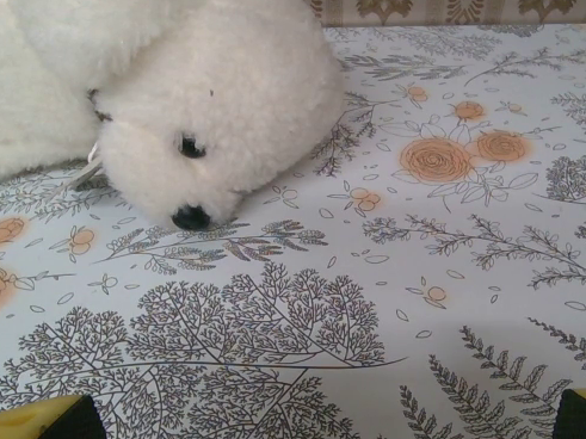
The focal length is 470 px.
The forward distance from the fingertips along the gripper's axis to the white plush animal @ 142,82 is 119 millimetres.
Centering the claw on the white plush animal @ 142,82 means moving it 71 millimetres left and 50 millimetres up.
